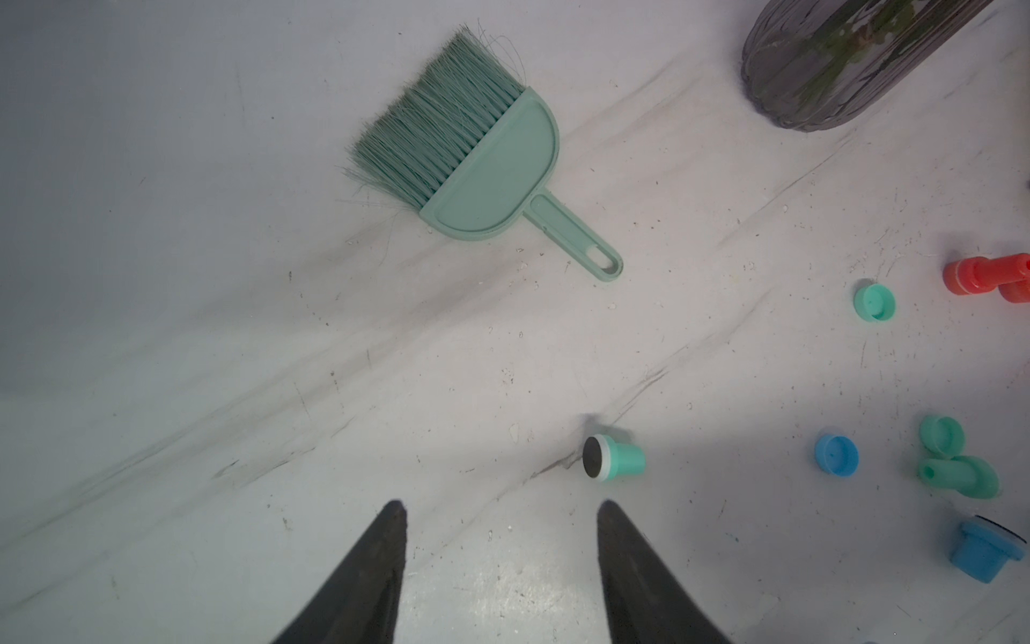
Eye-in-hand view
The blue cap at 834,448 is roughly 31 millimetres across.
